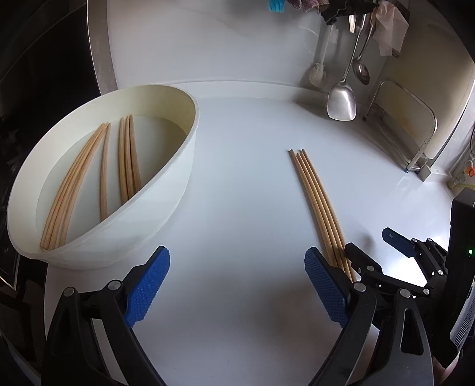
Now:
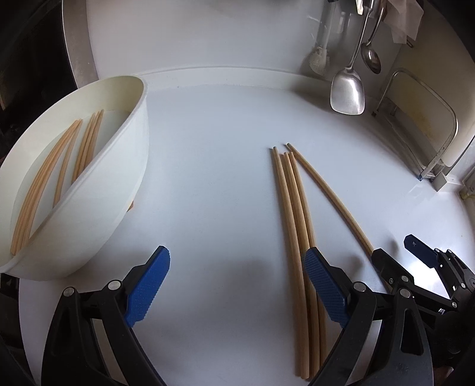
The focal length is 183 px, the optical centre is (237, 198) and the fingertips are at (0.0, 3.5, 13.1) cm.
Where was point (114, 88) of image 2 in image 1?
[147, 95]
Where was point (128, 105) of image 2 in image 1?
[161, 112]
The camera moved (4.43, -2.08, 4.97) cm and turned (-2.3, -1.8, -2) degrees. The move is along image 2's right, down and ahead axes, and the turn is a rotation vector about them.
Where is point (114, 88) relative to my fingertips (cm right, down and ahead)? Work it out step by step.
In image 1: (147, 95)
Lens distortion: too large to triangulate
Depth by eye: about 18.2 cm
Right of the camera: about -17.8 cm
Down from the camera: about -16.0 cm
Offset = (right, down, depth) - fingertips = (-17.8, -16.0, 18.2) - (0.0, 3.5, 13.1) = (-17.8, -19.5, 5.1) cm
Would the fingertips close on that exact spot? no
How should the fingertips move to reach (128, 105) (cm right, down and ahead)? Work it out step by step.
In image 1: (161, 112)
Lens distortion: too large to triangulate
Depth by eye: about 19.8 cm
Right of the camera: about -15.4 cm
Down from the camera: about -13.2 cm
Offset = (right, down, depth) - fingertips = (-15.4, -13.2, 19.8) - (0.0, 3.5, 13.1) = (-15.4, -16.7, 6.7) cm
Would the fingertips close on that exact spot? no
